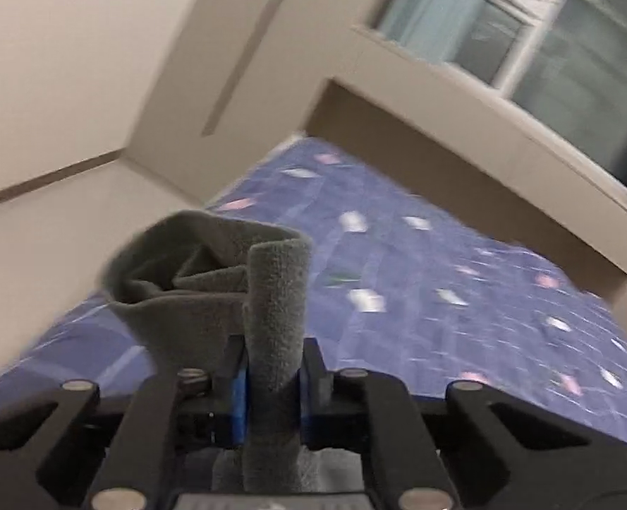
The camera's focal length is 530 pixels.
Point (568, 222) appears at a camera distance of 1713mm.
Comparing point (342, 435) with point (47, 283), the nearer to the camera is point (342, 435).
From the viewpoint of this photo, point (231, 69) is 1697mm away.
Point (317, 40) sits 1632mm from the camera.
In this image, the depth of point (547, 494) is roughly 61mm.
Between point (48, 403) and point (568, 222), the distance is 1896mm.
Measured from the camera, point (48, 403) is 84mm away.
